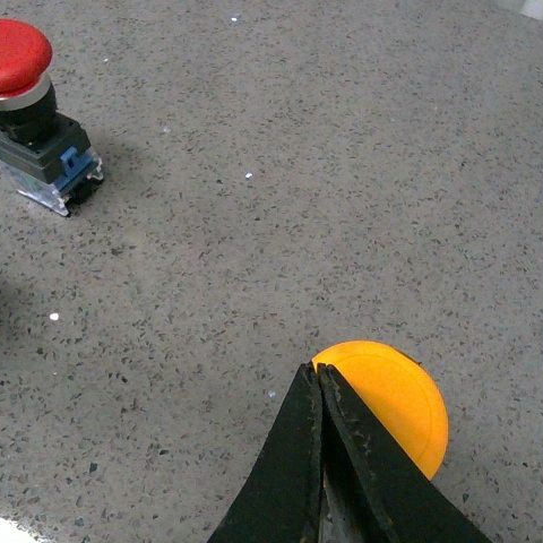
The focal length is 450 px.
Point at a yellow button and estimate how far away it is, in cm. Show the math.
Position in the image: (388, 379)
Edges: (343, 342), (446, 444)
Size in pixels = sqrt((446 - 343)**2 + (444 - 342)**2) = 145 px
Real size ~ 3.3 cm
Distance = focal length * real size / size in pixels = 450 * 3.3 / 145 = 10.2 cm
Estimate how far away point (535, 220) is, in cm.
24.5
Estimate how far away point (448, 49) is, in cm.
32.1
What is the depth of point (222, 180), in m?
0.243
